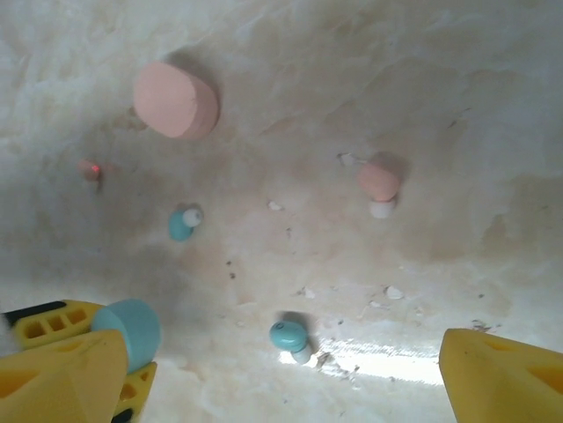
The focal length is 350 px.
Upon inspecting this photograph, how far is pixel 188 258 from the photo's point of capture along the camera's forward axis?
0.800 ft

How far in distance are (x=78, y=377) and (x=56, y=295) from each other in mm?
316

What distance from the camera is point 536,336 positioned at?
0.147m

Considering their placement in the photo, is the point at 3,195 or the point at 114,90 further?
the point at 3,195

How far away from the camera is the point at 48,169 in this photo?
0.327 metres

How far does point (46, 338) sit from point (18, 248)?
0.236 m

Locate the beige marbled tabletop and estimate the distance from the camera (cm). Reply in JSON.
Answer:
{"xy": [422, 88], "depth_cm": 16.3}

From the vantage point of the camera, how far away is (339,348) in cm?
19.2

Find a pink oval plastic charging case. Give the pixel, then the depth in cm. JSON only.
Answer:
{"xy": [176, 99], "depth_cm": 20.7}

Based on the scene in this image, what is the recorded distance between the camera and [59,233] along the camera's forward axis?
32.4 cm

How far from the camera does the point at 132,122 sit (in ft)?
0.866

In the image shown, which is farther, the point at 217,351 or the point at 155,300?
the point at 155,300

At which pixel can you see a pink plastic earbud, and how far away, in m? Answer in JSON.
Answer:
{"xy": [378, 183], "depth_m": 0.165}

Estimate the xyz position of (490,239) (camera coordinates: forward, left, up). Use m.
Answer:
(0.153, -0.093, -0.011)

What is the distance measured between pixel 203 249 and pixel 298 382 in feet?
0.341

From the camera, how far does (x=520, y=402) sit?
0.210ft

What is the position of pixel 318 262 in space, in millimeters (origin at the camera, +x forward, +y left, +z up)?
(195, -20, -26)

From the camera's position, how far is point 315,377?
200 millimetres

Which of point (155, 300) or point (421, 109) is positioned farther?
point (155, 300)

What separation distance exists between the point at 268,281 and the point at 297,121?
9.6 centimetres
